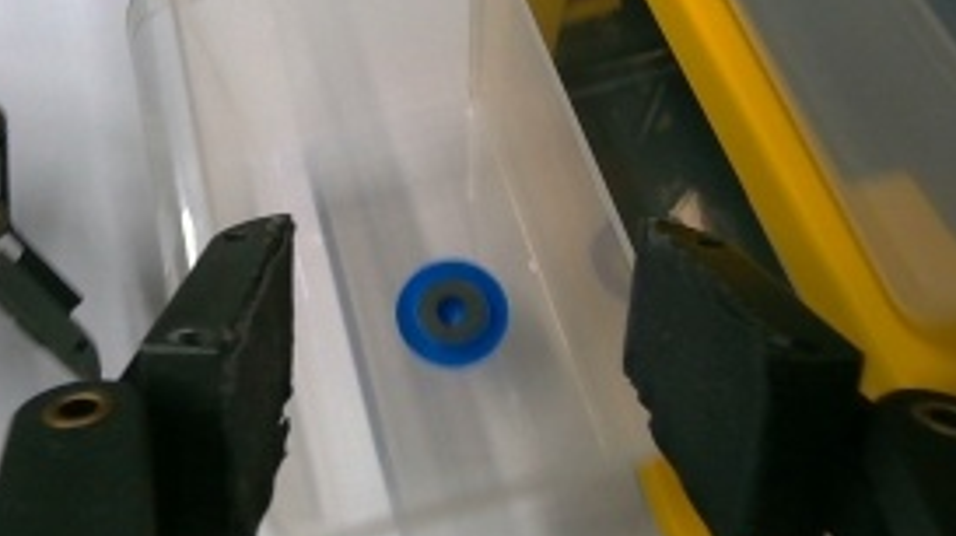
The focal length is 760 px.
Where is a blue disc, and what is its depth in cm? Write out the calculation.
Pixel: (453, 299)
Edges: (397, 313), (506, 313)
Size in pixels = 506 - 397 = 109 px
Physical size ≈ 2.9 cm
Distance = focal length · physical size / size in pixels = 760 · 2.9 / 109 = 20.2 cm
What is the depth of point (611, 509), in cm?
20.6
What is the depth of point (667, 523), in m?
0.198
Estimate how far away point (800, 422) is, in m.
0.068
